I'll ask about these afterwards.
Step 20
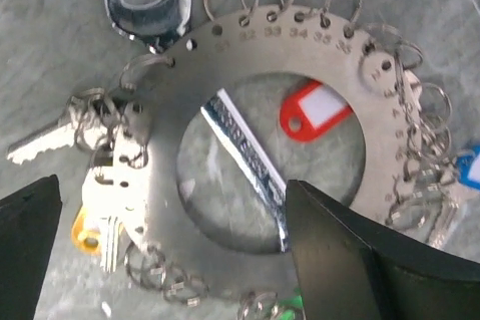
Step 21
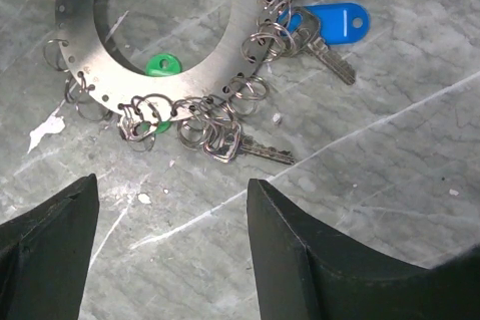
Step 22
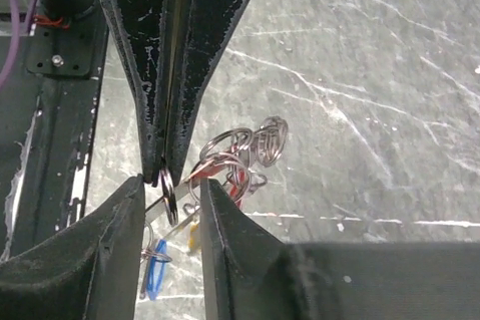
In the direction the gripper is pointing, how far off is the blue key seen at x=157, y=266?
0.087 m

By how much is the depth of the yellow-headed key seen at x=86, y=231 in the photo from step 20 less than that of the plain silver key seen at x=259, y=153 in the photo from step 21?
0.051 m

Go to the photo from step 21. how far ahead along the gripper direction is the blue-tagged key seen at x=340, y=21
0.118 m

